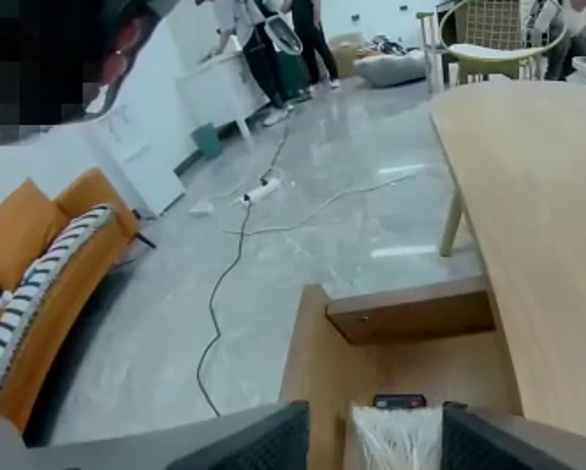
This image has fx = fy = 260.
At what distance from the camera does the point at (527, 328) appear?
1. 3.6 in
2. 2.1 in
1.
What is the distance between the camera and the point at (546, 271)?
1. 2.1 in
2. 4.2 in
2.
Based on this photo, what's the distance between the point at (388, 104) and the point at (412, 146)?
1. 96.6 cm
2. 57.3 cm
1.
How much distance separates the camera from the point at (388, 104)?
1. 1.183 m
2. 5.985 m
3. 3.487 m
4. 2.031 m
4.
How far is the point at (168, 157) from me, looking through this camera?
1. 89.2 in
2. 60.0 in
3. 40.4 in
1.
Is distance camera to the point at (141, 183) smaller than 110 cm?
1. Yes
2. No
2.
